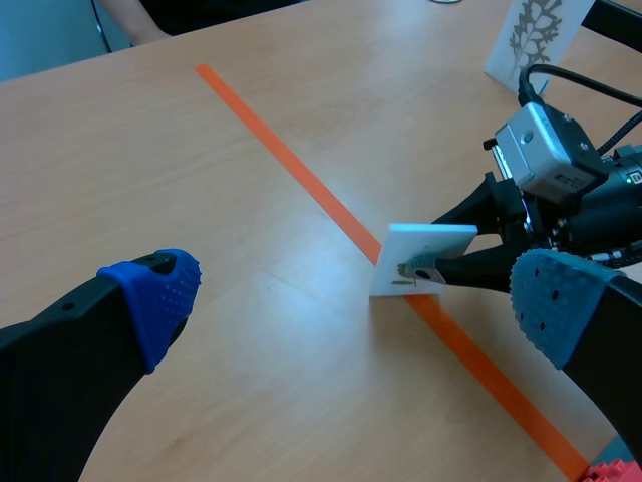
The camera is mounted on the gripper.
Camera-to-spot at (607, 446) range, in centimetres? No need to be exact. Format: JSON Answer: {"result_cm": 27}
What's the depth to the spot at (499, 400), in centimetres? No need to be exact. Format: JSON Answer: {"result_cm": 29}
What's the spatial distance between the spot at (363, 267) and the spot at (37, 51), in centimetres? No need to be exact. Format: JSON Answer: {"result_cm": 97}
